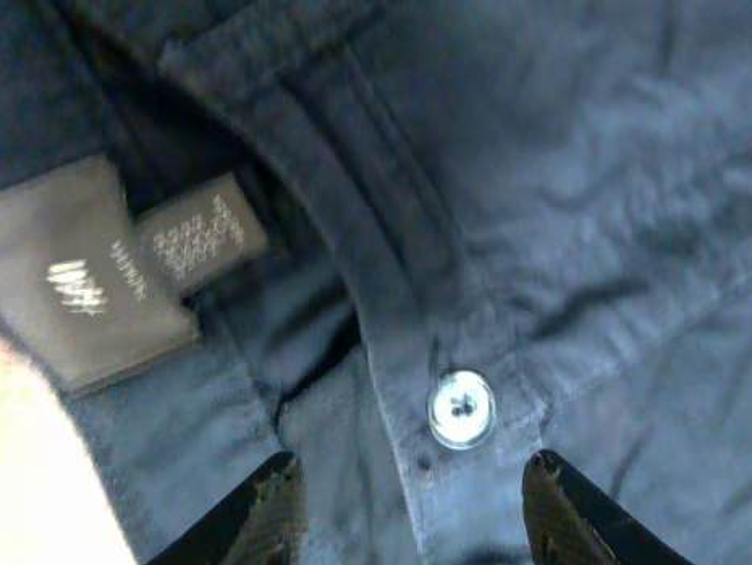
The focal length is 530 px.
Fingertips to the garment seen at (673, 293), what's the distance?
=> approx 101 mm
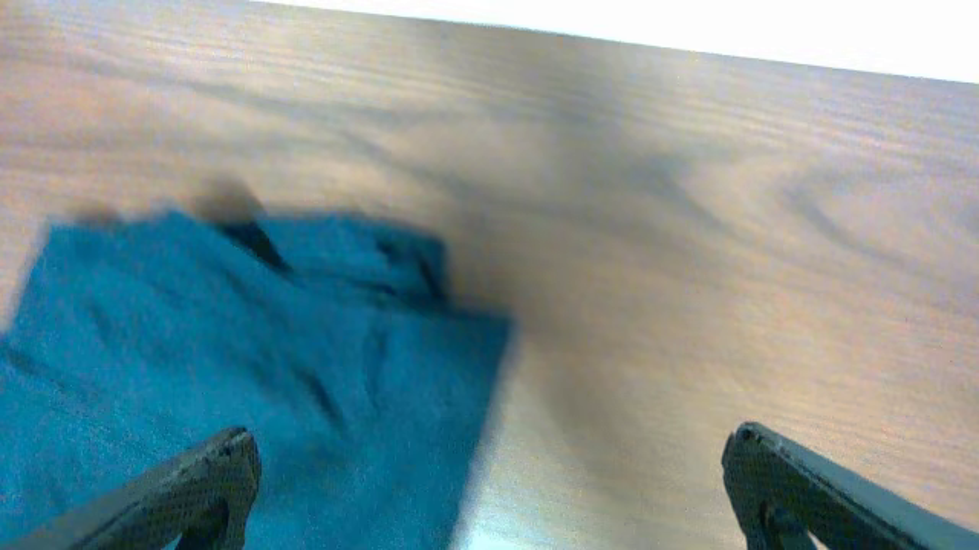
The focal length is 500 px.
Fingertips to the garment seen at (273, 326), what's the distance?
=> approx 192 mm
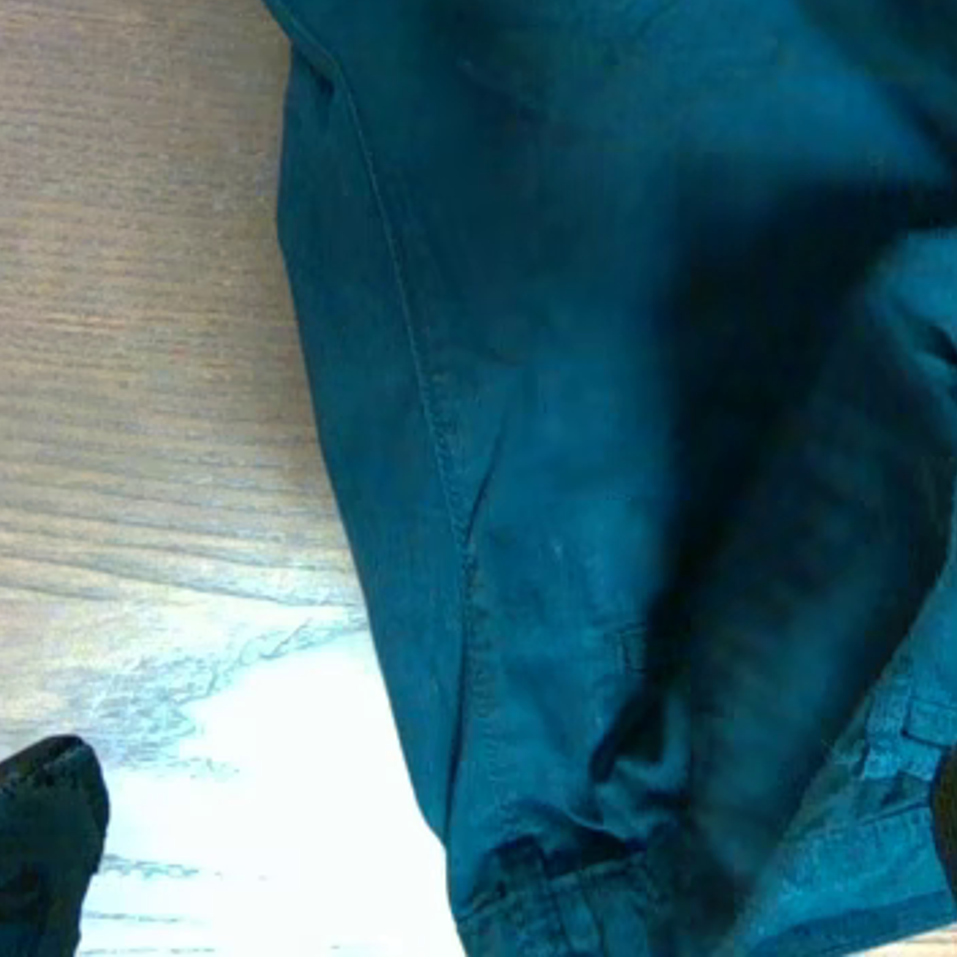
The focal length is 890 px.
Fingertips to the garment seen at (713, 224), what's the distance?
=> approx 226 mm
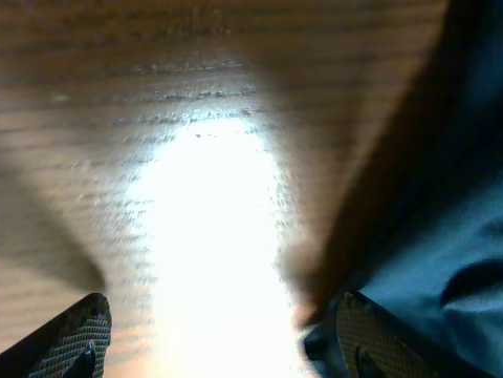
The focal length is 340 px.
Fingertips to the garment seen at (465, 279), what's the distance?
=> approx 72 mm
